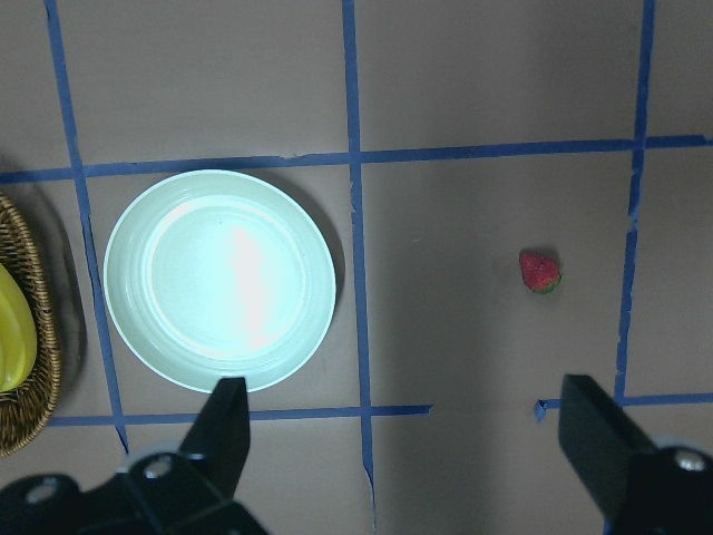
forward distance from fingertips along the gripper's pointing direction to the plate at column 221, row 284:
30 cm
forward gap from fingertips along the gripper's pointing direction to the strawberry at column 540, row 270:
28 cm
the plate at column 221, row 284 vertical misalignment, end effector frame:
4 cm down
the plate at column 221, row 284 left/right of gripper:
Left
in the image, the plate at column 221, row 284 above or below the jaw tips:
Above
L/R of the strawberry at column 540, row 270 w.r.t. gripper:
Right
